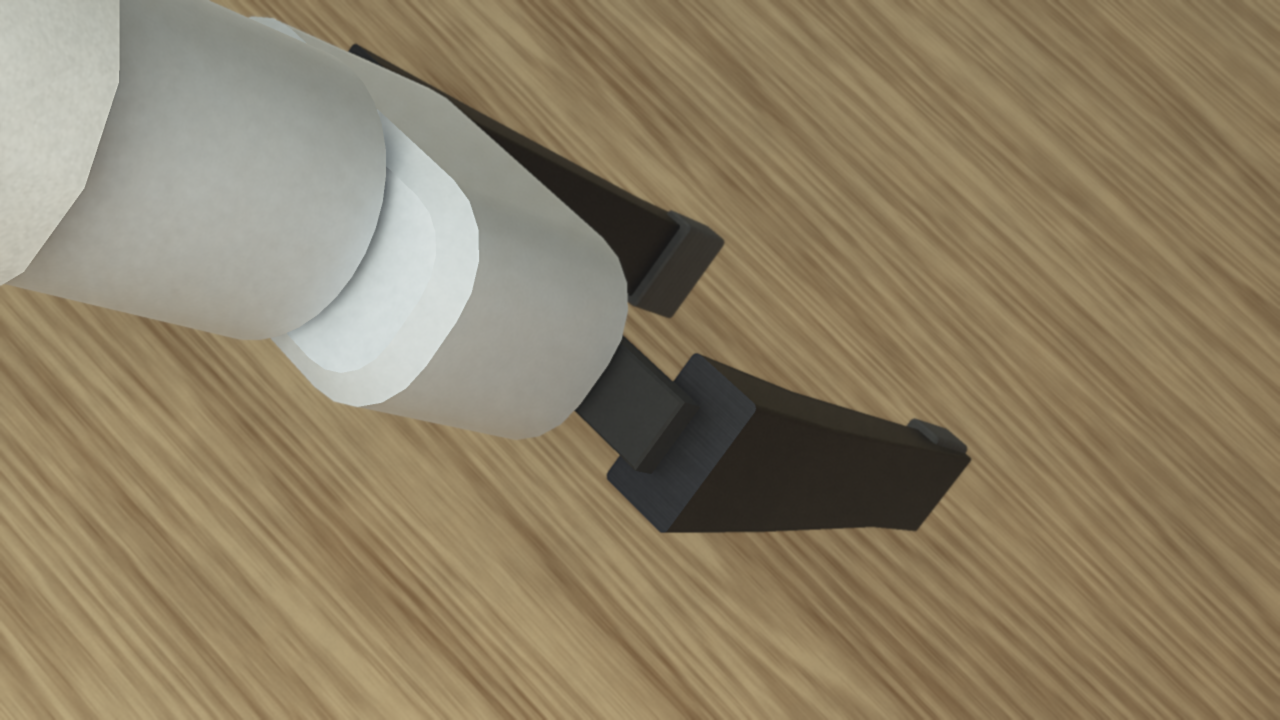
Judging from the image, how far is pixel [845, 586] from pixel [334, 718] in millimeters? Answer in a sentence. It's about 150mm.
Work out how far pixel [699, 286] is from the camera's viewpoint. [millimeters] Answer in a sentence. I'd say 567mm.
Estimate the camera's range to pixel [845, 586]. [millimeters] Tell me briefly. 523mm.
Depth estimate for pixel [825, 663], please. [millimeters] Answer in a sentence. I'd estimate 508mm.
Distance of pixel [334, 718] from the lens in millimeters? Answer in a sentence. Its depth is about 461mm.
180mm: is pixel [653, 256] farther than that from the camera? yes
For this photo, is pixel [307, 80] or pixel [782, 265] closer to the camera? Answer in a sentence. That's pixel [307, 80].
